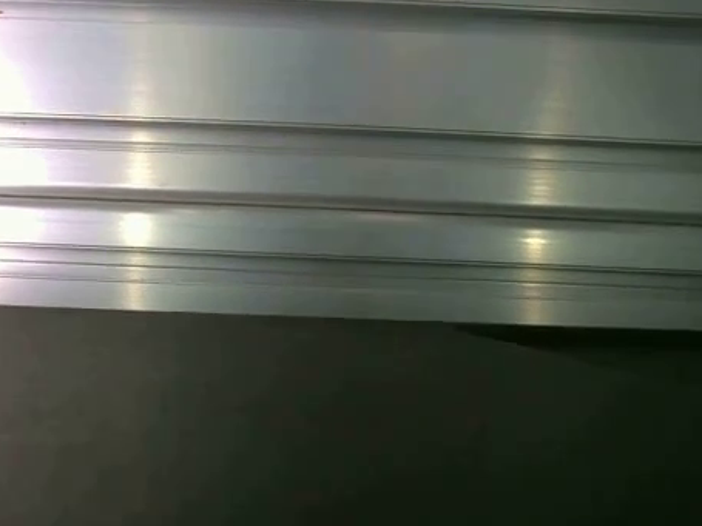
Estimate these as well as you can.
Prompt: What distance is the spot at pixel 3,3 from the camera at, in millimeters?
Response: 184

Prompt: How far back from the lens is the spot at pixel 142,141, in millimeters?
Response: 197

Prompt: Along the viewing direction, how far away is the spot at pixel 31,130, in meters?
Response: 0.193

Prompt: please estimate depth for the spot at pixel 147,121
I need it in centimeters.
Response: 19.3

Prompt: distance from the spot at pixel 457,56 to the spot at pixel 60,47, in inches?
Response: 5.0

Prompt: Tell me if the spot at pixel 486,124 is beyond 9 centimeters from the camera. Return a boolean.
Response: true

